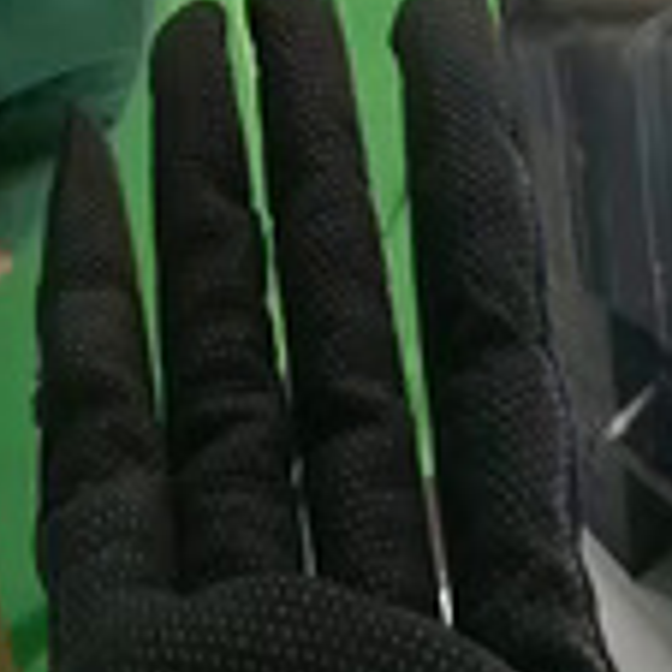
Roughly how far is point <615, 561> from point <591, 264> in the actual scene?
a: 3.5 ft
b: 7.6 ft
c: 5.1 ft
a: 3.5 ft
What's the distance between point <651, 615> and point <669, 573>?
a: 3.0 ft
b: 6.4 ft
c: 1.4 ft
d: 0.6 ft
d: 0.6 ft
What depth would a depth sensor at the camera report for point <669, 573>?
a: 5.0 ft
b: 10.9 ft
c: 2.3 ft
b: 10.9 ft
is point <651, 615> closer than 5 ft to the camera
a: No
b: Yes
a: No
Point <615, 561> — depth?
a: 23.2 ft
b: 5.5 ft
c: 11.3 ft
c: 11.3 ft
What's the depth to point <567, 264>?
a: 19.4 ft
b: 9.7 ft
b: 9.7 ft
